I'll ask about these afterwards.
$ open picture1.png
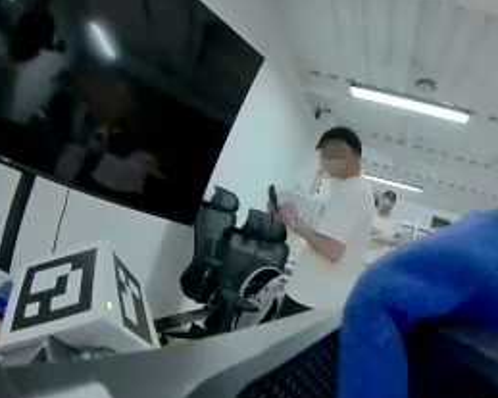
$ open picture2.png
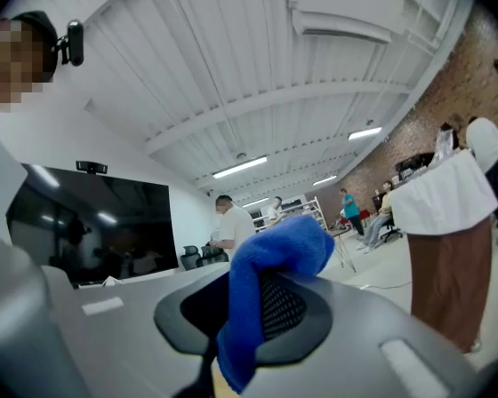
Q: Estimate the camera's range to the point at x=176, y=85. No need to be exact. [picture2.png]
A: Seen from the camera, the point at x=176, y=85 lies at a depth of 1.2 m.
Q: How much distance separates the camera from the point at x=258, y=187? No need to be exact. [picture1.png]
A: Along the camera's viewing axis, the point at x=258, y=187 is 3.2 m out.
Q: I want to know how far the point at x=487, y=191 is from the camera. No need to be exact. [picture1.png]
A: Measured from the camera, the point at x=487, y=191 is 3.6 m away.
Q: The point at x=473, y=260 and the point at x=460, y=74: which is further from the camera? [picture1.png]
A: For the point at x=473, y=260 versus the point at x=460, y=74, the deeper object is the point at x=460, y=74.
